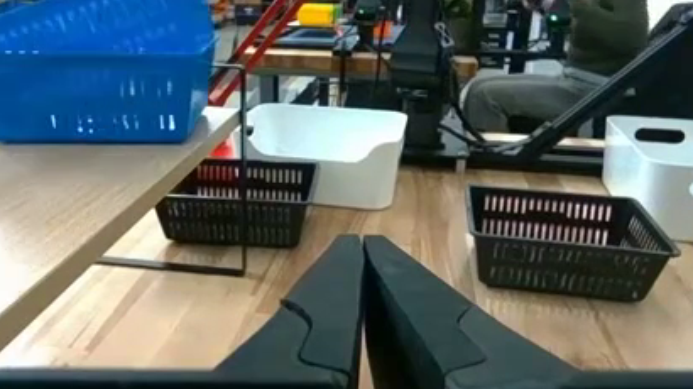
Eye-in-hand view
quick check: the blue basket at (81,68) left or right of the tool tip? Left.
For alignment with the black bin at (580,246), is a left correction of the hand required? Nope.
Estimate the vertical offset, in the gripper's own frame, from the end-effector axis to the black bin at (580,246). Down 14.7 cm.
